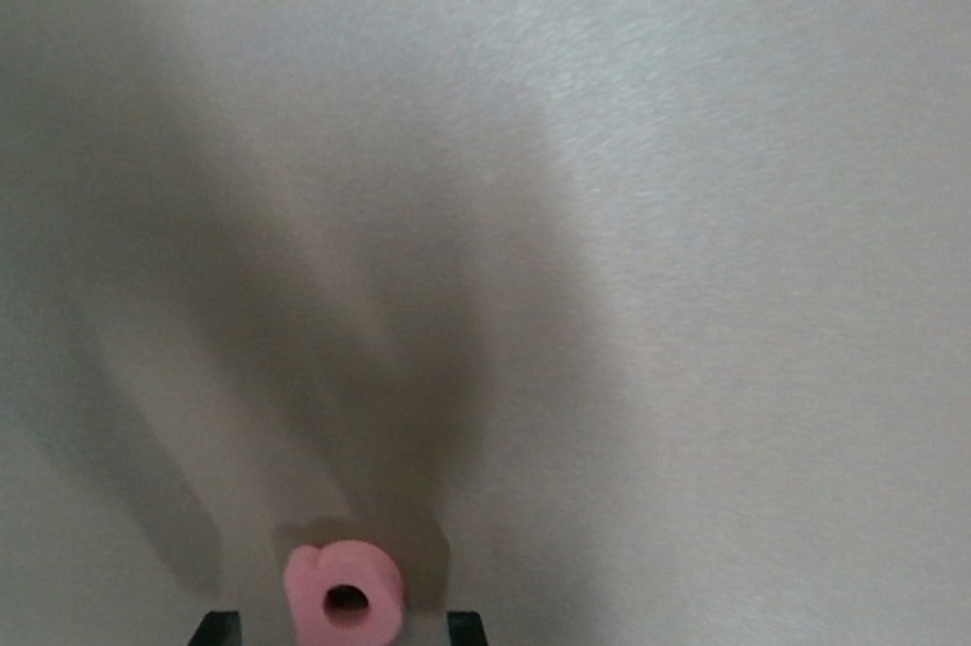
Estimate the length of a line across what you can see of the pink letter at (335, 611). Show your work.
Actual size ~ 2.4 cm
Edge pixels: (295, 622), (401, 595)
Apparent size = sqrt((401 - 295)**2 + (622 - 595)**2) = 109 px
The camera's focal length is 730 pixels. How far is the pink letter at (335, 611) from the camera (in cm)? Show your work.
Distance from the camera = focal length * actual size / apparent size = 730 * 2.4 / 109 = 16.1 cm
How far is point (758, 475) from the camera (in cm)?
15.1
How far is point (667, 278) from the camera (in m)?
0.140
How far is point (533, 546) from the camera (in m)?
0.159
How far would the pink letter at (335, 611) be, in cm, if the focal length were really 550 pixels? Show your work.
Distance from the camera = focal length * actual size / apparent size = 550 * 2.4 / 109 = 12.1 cm
